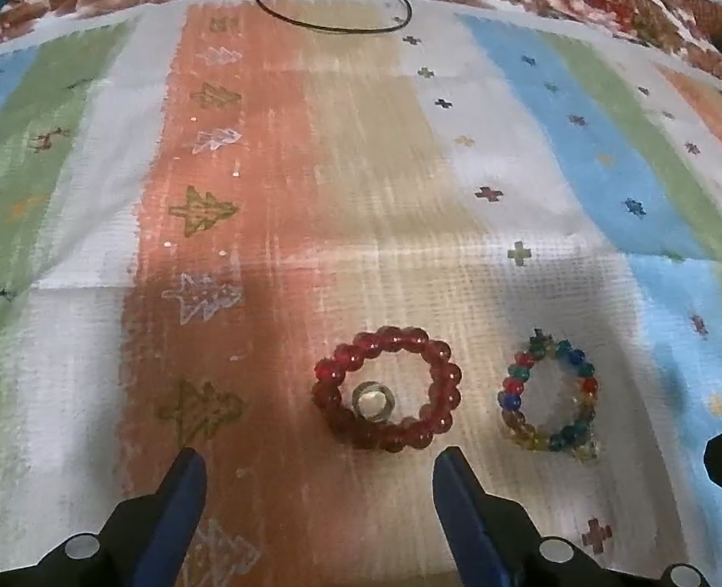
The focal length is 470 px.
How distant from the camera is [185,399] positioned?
210 mm

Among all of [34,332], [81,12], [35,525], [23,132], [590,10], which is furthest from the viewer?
[590,10]

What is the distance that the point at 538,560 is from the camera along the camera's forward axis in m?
0.070

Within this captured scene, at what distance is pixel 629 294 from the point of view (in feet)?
0.913

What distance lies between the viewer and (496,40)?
19.05 inches

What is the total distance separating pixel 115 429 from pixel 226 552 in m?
0.079

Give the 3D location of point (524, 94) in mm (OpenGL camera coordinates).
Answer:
(162, 196, -415)

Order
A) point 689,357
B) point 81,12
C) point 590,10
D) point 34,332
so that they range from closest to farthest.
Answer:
point 34,332 < point 689,357 < point 81,12 < point 590,10

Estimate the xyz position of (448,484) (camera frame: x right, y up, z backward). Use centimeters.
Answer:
(2.2, -4.5, -10.5)

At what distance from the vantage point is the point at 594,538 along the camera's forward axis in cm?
19.7

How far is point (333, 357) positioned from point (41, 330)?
164 millimetres

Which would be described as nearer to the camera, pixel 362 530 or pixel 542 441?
pixel 362 530

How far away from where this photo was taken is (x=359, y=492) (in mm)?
199

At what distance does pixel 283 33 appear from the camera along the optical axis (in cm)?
42.1

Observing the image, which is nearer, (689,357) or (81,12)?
(689,357)

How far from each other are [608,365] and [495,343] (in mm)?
77

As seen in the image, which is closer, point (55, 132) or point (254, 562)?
point (254, 562)

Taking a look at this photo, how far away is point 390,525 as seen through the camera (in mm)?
192

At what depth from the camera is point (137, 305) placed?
23.5 cm

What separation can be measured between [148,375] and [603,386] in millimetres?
249

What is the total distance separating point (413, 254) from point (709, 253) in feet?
0.919

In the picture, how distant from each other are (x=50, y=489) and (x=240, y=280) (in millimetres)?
150

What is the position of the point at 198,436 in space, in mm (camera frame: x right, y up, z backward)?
(-74, -65, -200)
